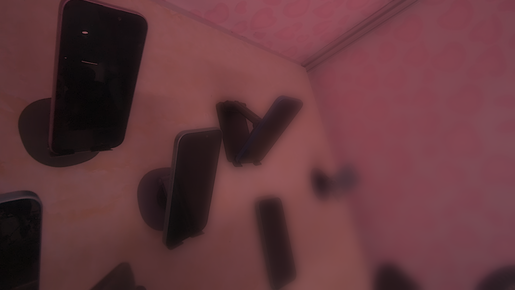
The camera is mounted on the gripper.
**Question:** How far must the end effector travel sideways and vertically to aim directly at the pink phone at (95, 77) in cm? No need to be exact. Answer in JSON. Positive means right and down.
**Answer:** {"right_cm": -15, "down_cm": -2}

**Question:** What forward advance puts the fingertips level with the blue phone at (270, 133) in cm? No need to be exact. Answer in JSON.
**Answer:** {"value_cm": 34}

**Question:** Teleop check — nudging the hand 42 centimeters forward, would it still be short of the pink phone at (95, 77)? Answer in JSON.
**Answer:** {"value": false}

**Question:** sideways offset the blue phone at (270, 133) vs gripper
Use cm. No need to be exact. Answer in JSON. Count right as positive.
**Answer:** {"right_cm": 3}

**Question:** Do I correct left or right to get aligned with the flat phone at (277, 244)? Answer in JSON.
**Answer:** {"value": "right"}

